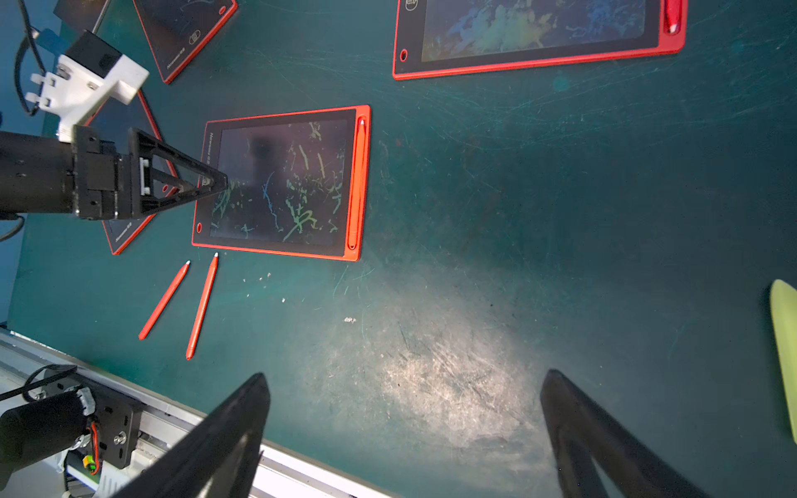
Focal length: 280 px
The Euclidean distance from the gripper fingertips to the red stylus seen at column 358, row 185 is 211 mm.
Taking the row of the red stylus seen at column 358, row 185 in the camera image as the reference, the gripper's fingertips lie below it.
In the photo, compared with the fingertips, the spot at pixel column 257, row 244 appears higher.
